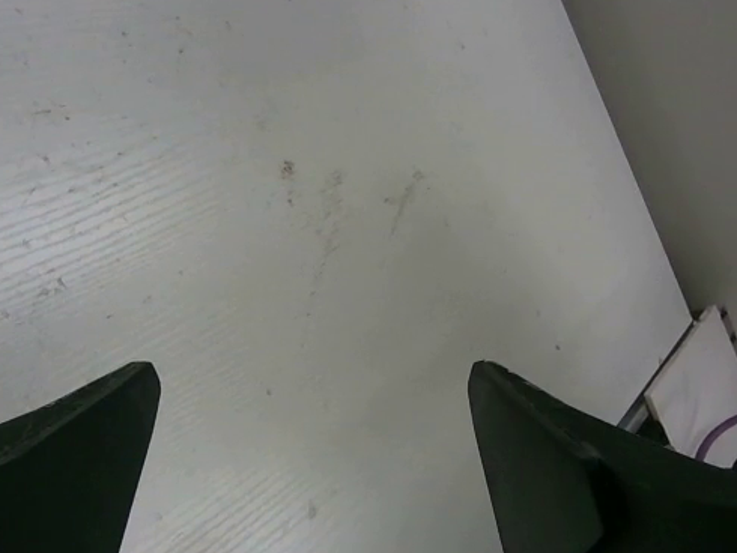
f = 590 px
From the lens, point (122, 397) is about 12.4 centimetres away.
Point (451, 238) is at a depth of 38.4 centimetres.
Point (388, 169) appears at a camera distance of 35.9 centimetres.
